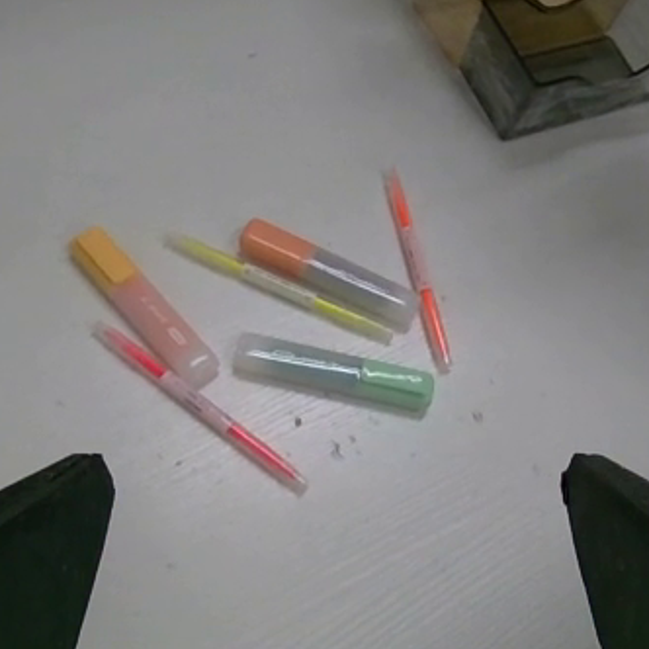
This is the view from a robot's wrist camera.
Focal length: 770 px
Between the green cap @ <393, 386> and the thin orange-red pen @ <417, 270>, the end effector is closest to the green cap.
The off-center distance of the thin yellow pen @ <280, 286> from the gripper centerline is 4.6 centimeters to the left.
Measured against the claw, the thin pink pen @ <206, 411> lies left.
Ignoring sideways offset, the thin pink pen @ <206, 411> is ahead of the fingertips along the gripper's axis by 17.4 centimeters.
